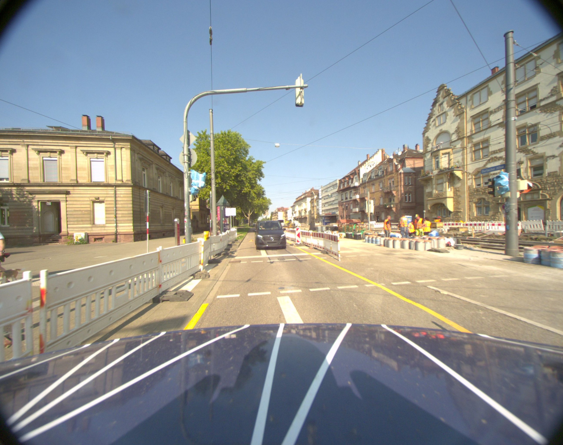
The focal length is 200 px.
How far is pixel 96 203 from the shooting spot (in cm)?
1814

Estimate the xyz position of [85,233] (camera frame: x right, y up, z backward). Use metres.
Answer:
(-17.41, -0.79, -17.47)

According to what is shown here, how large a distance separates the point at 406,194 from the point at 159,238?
1687 inches

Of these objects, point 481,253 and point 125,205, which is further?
point 125,205

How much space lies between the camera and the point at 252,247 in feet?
48.6

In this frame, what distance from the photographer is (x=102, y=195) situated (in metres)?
17.9

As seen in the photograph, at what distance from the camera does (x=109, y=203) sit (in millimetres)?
18010

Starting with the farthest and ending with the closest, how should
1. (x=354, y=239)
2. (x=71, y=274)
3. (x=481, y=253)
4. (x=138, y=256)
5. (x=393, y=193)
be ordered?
(x=393, y=193), (x=354, y=239), (x=138, y=256), (x=481, y=253), (x=71, y=274)

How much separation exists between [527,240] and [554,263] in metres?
11.3

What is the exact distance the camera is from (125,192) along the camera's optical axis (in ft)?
59.7

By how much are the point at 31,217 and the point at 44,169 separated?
14.0 ft

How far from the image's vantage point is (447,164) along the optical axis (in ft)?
95.6

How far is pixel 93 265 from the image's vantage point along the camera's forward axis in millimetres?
8363

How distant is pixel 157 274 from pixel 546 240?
827 inches

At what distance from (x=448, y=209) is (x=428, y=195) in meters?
4.64

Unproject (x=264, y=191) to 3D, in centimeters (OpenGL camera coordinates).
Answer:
(-331, 611, -3663)

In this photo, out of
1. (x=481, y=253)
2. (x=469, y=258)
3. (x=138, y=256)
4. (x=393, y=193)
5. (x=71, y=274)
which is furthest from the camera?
(x=393, y=193)

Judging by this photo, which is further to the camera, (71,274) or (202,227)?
(202,227)

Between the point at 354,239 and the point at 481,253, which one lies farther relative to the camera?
the point at 354,239

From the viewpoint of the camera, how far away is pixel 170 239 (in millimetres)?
22178

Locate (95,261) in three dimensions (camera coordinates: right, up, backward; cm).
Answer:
(-879, -173, -930)

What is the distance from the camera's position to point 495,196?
26.0ft

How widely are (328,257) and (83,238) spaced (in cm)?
2116
